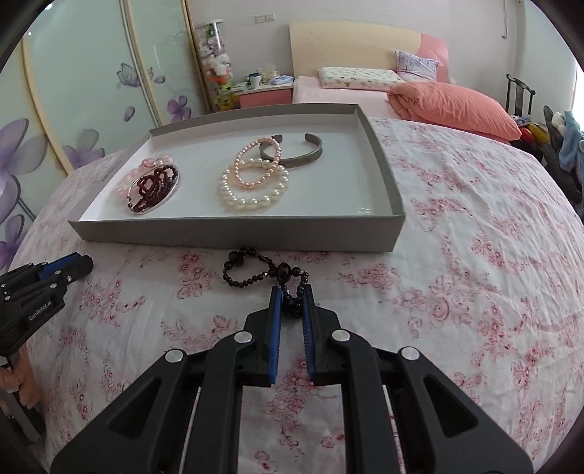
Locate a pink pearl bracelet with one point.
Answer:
[255,160]

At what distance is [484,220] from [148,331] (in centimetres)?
28.3

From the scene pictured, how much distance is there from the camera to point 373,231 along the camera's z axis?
0.124 metres

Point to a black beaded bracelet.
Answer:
[255,272]

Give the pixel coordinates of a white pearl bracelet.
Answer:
(252, 193)

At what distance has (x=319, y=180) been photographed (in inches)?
7.64

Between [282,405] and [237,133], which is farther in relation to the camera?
[237,133]

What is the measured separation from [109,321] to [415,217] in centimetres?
25.5

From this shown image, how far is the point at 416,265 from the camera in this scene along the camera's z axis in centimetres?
13.2

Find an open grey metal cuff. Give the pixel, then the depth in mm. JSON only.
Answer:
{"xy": [295, 155], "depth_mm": 224}

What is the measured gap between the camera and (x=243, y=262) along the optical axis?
0.147m

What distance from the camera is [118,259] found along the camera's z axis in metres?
0.160

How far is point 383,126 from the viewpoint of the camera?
10.58 inches

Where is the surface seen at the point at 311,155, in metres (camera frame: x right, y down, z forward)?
(0.019, -0.079, 0.209)

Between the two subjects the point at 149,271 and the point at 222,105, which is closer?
the point at 149,271

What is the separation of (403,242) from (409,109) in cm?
112.8

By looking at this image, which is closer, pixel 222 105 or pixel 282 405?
pixel 282 405

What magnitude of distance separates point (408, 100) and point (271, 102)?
1.118 meters

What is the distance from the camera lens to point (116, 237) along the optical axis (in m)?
0.162

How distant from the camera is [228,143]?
10.29 inches

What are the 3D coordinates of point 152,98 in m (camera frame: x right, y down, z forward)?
(-0.916, -0.910, 1.063)
